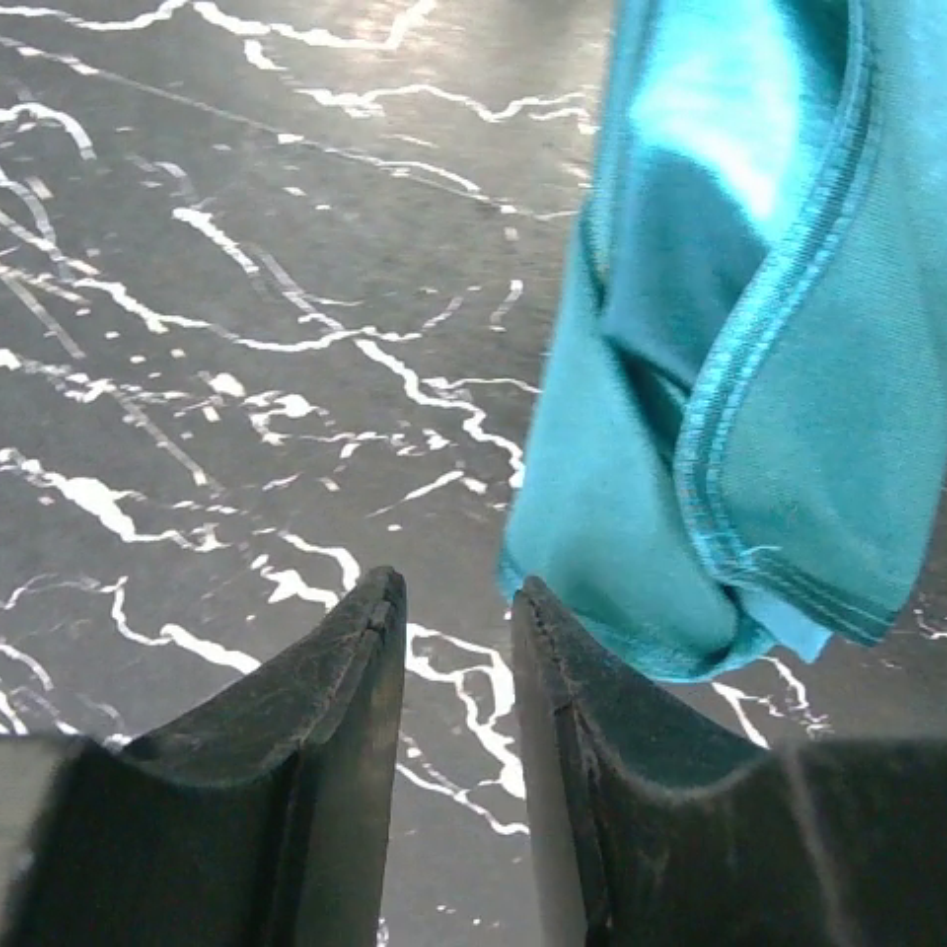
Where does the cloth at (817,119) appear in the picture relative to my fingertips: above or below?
above
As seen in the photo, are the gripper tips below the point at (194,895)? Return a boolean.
false
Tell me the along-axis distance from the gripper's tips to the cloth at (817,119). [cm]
5.3 cm
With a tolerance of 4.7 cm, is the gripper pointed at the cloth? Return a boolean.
false
